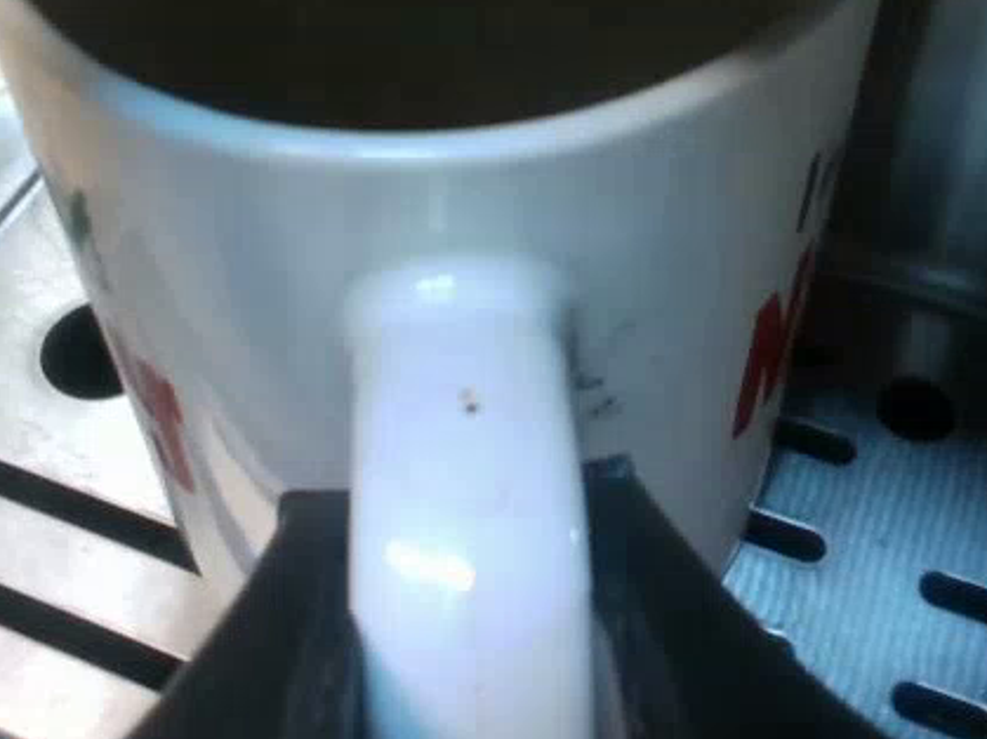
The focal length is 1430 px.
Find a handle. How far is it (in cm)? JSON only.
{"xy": [467, 537], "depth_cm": 9.6}
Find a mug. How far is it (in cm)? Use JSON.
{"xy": [408, 267], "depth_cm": 11.4}
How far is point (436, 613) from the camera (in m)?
0.093
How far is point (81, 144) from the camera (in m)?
0.118
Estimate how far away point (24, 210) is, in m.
0.229
